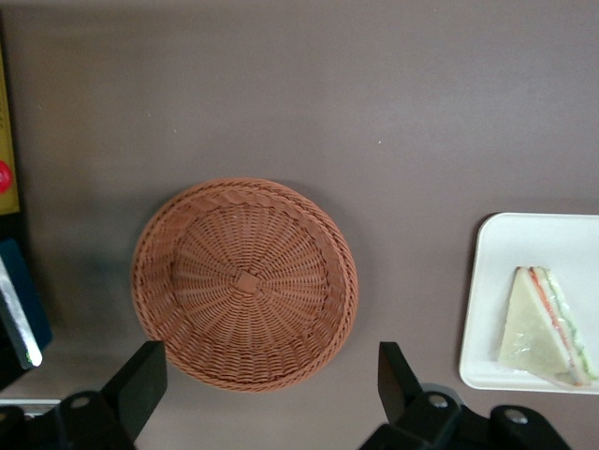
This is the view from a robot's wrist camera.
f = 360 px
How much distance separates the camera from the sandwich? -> 480 mm.
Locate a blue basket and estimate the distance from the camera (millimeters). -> No blue basket visible.
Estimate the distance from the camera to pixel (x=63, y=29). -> 452 mm.
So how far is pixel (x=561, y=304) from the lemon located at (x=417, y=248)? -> Not visible.
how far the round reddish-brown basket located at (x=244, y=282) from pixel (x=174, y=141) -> 211 mm.
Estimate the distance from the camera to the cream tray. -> 504 mm.
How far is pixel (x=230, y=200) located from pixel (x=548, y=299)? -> 446 mm.
